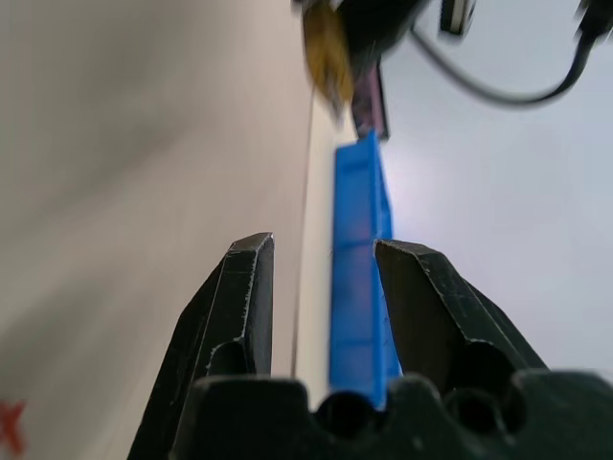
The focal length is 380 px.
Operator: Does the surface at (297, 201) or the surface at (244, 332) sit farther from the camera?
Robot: the surface at (297, 201)
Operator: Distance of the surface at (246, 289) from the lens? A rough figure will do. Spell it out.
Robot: seven centimetres
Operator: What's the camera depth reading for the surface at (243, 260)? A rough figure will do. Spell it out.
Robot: eight centimetres
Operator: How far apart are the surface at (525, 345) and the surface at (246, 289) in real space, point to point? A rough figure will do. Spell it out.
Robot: five centimetres
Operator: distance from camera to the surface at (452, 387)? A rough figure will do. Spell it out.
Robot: six centimetres
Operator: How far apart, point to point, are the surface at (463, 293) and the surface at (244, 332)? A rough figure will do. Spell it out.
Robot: four centimetres
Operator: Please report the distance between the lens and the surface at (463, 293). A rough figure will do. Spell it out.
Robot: seven centimetres
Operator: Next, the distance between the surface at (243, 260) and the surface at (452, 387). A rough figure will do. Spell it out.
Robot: four centimetres
